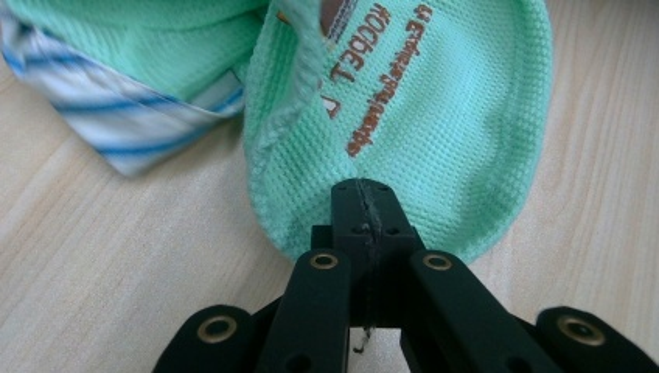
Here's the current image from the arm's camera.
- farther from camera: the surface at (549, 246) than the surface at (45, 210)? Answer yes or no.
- Yes
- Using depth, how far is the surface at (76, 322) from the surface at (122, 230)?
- The direct distance between the surface at (76, 322) and the surface at (122, 230) works out to 27 millimeters.
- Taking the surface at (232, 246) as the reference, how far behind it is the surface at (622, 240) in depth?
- From the viewpoint, the surface at (622, 240) is farther than the surface at (232, 246) by approximately 22 millimeters.
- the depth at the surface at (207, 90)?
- In camera coordinates, the surface at (207, 90) has a depth of 97 millimeters.
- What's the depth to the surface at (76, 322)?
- Relative to the camera, the surface at (76, 322) sits at a depth of 95 millimeters.
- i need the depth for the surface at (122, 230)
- The surface at (122, 230) sits 104 millimeters from the camera.
